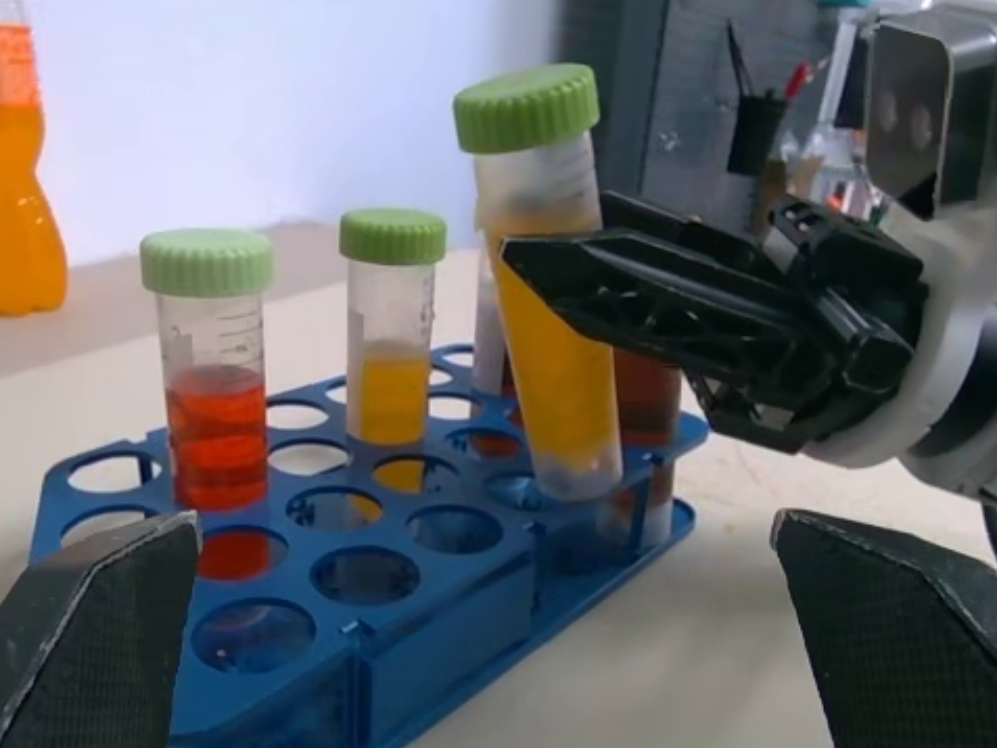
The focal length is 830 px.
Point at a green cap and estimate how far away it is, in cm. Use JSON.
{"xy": [529, 109], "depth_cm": 18.8}
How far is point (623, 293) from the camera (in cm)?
19.8
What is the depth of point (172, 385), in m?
0.227
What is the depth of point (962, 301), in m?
0.198
